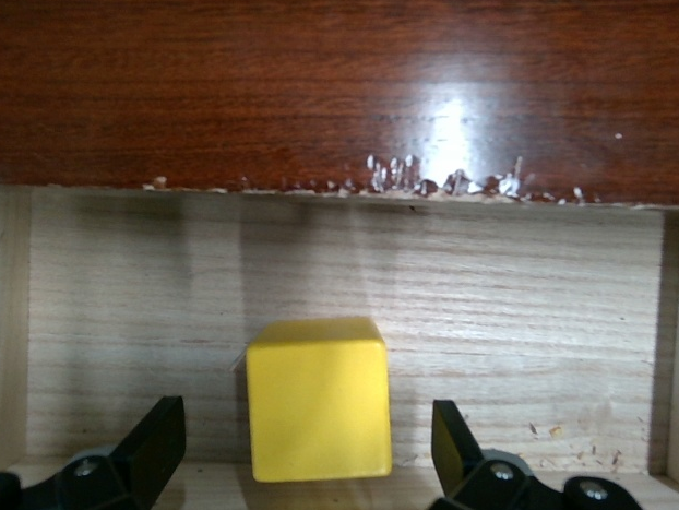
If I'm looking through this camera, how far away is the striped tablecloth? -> not in frame
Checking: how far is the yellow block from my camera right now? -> approx. 147 millimeters
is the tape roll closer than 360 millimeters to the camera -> not in this picture
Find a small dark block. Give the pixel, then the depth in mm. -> small dark block not found
